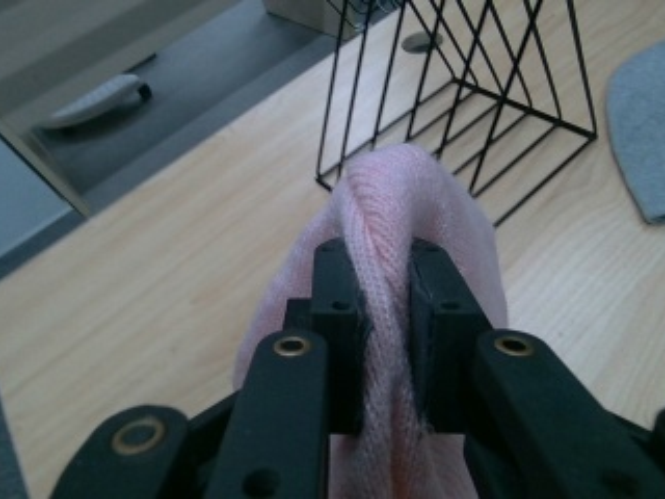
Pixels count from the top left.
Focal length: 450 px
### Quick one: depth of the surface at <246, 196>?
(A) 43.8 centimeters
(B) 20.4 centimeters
A

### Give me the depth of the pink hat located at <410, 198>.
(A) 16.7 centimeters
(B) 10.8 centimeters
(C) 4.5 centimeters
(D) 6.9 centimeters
B

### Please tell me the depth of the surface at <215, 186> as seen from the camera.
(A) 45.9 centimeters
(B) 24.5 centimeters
A

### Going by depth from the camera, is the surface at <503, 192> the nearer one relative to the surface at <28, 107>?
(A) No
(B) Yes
B

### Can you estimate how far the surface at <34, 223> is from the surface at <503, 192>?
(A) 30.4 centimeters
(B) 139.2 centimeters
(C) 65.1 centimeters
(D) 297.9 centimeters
B

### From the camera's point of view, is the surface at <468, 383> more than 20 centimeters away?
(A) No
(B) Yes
A

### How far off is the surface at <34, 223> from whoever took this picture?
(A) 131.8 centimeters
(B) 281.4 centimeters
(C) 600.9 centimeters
A

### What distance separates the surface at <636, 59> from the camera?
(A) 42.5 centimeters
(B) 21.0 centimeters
A

